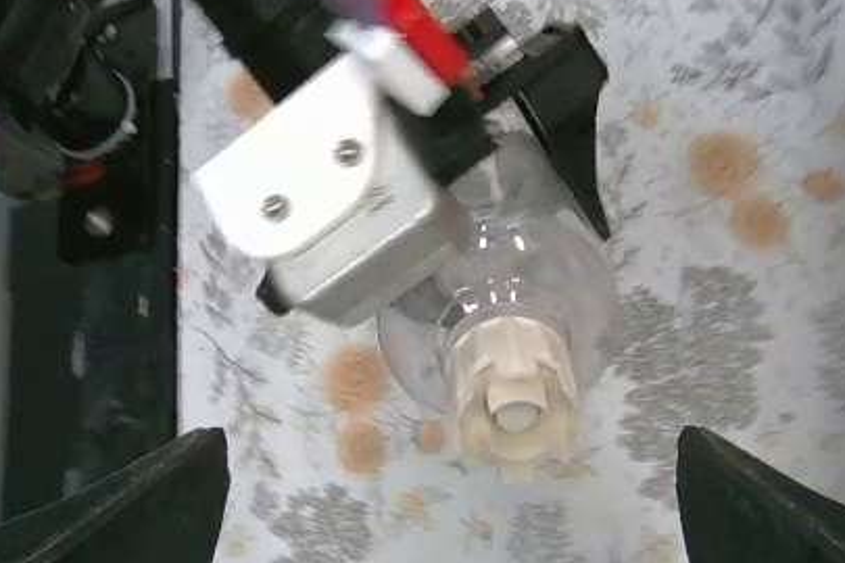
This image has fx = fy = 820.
Input: How much space is there between your fingertips and the white cap at 510,365? Answer in cm.
Output: Around 4.0 cm.
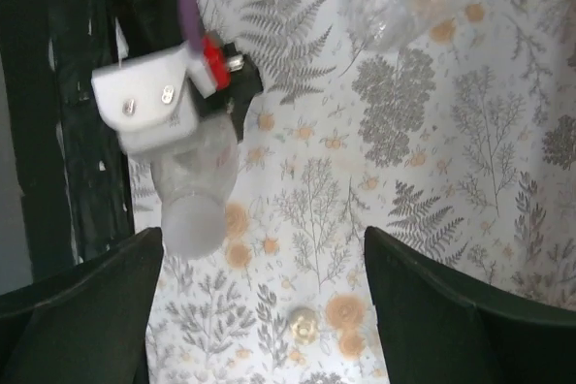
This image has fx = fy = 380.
Input: How much space is there between your fingertips and the bottle at 193,170? Answer in cm.
Output: Around 7.7 cm.
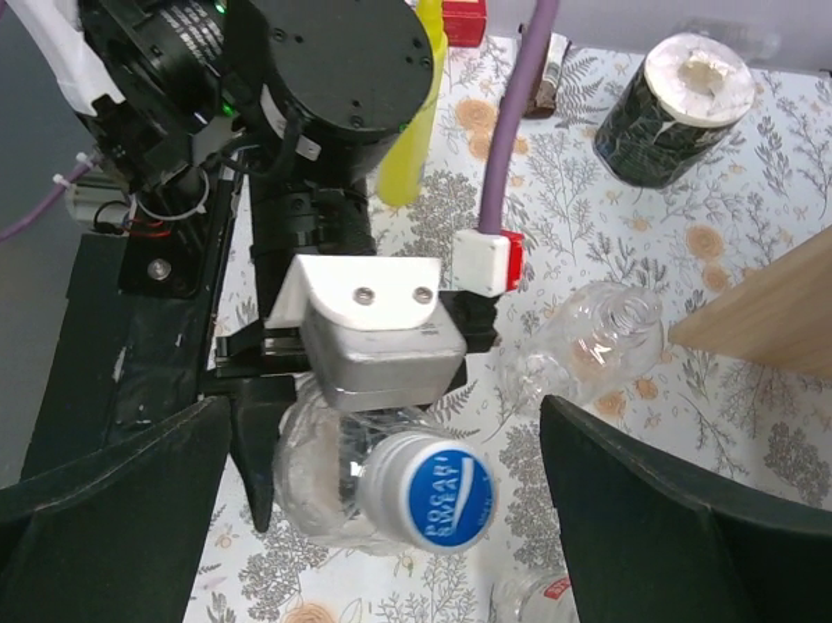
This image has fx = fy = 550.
Input: How much space is there between your fingertips and the small red label at 557,590? Answer in cm.
Output: Around 25.1 cm.
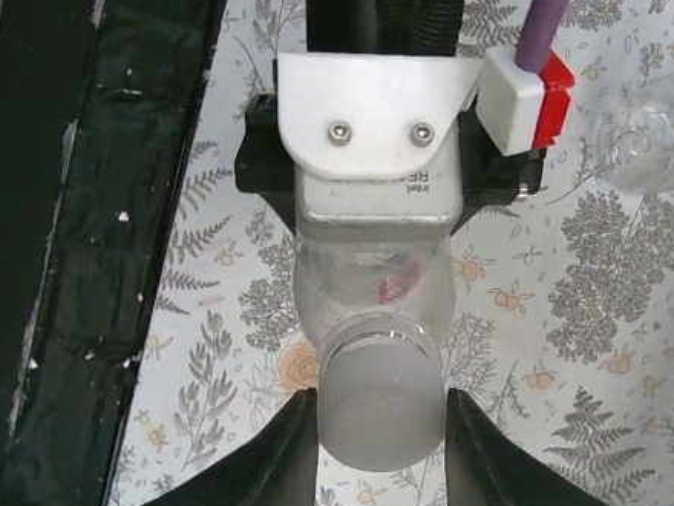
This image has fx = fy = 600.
Input: How much space is there between your fingertips and the white cap at 380,385? Answer in cm.
Output: Around 0.9 cm.
